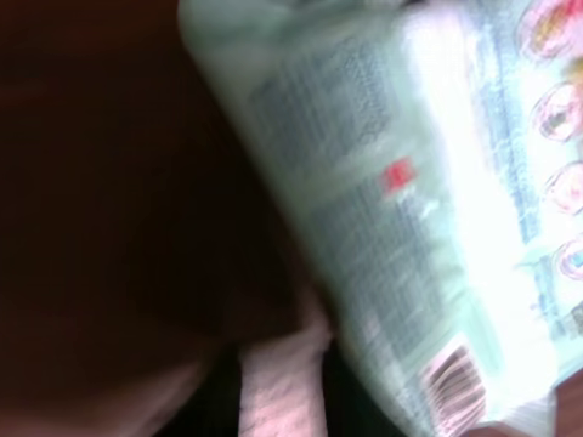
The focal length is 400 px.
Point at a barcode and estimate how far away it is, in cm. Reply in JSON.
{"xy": [453, 381], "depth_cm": 9.1}
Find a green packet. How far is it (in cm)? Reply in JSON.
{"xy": [364, 89], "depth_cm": 7.5}
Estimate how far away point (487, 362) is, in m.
0.092
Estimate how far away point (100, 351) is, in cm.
9.5
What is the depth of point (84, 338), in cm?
9.4
